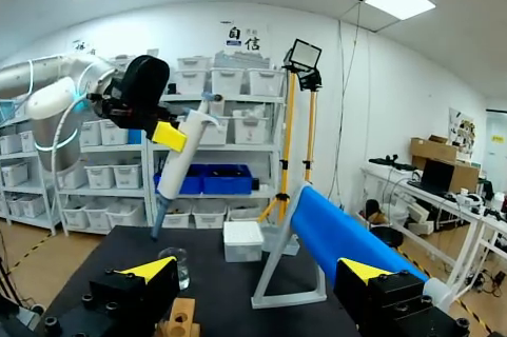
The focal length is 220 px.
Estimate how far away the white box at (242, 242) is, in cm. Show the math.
Physical span ~ 10.0 cm
Endpoints: (225, 242), (262, 242)
Apparent span = 262 - 225 = 37 px
Distance from the camera = focal length * physical span / apparent span = 220 * 10.0 / 37 = 59.5 cm
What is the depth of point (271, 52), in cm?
214.5
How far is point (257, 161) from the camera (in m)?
2.44
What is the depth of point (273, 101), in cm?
177.1
